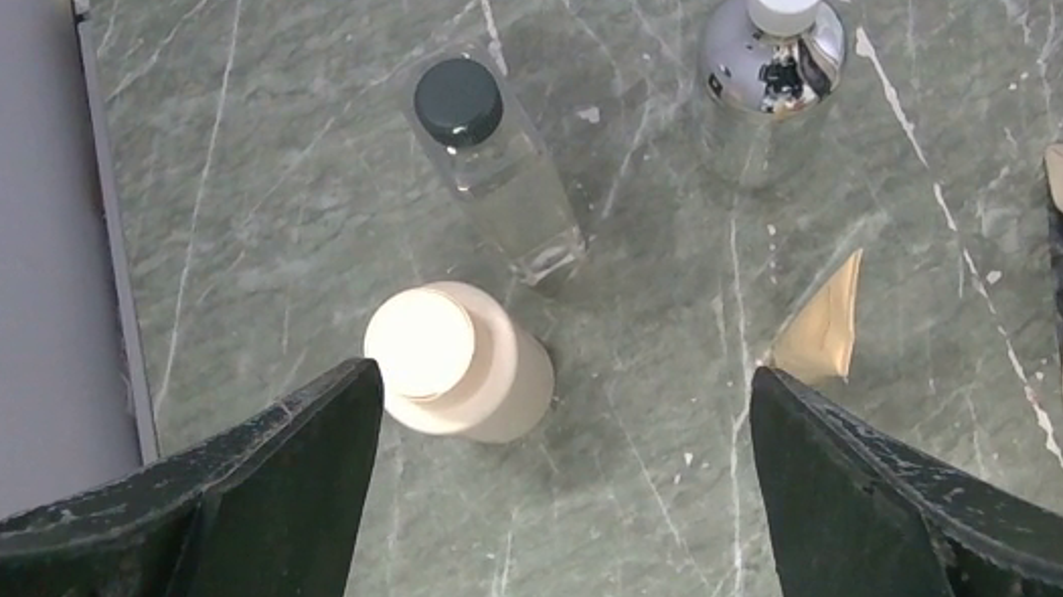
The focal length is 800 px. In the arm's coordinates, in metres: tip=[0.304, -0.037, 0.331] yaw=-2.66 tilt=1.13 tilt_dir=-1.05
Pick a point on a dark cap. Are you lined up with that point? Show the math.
Dark cap: pixel (458, 96)
Going straight down, the gripper lands at: (638, 453)
Gap right in the picture ≈ -0.064 m
Gap up in the picture ≈ 0.134 m
Picture right, in the arm's axes = (cos(yaw), sin(yaw)) = (cos(-2.66), sin(-2.66)) = (-0.886, -0.463)
Picture up, in the arm's axes = (-sin(yaw), cos(yaw)) = (0.463, -0.886)
Move = gap right × picture right + gap up × picture up = -0.064 × (-0.886, -0.463) + 0.134 × (0.463, -0.886) = (0.119, -0.089) m
Goal = tip + move = (0.304, -0.037) + (0.119, -0.089) = (0.423, -0.126) m
Distance to move = √(0.119² + (-0.089)²) = 0.149 m
Lined up (within 0.02 m)? 0.149 ≥ 0.02, so no
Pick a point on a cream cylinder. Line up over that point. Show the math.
Cream cylinder: pixel (466, 375)
Going straight down, the gripper lands at: (638, 453)
Gap right in the picture ≈ -0.065 m
Gap up in the picture ≈ 0.025 m
Picture right, in the arm's axes = (cos(yaw), sin(yaw)) = (cos(-2.66), sin(-2.66)) = (-0.886, -0.463)
Picture up, in the arm's axes = (-sin(yaw), cos(yaw)) = (0.463, -0.886)
Move = gap right × picture right + gap up × picture up = -0.065 × (-0.886, -0.463) + 0.025 × (0.463, -0.886) = (0.069, 0.008) m
Goal = tip + move = (0.304, -0.037) + (0.069, 0.008) = (0.373, -0.029) m
Distance to move = √(0.069² + 0.008²) = 0.069 m
Already lined up (within 0.02 m)? 0.069 ≥ 0.02, so no
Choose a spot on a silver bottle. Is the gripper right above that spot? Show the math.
Silver bottle: pixel (772, 49)
Going straight down, the gripper lands at: (638, 453)
Gap right in the picture ≈ 0.070 m
Gap up in the picture ≈ 0.175 m
Picture right, in the arm's axes = (cos(yaw), sin(yaw)) = (cos(-2.66), sin(-2.66)) = (-0.886, -0.463)
Picture up, in the arm's axes = (-sin(yaw), cos(yaw)) = (0.463, -0.886)
Move = gap right × picture right + gap up × picture up = 0.070 × (-0.886, -0.463) + 0.175 × (0.463, -0.886) = (0.019, -0.187) m
Goal = tip + move = (0.304, -0.037) + (0.019, -0.187) = (0.323, -0.224) m
Distance to move = √(0.019² + (-0.187)²) = 0.188 m
Lined up (within 0.02 m)? 0.188 ≥ 0.02, so no
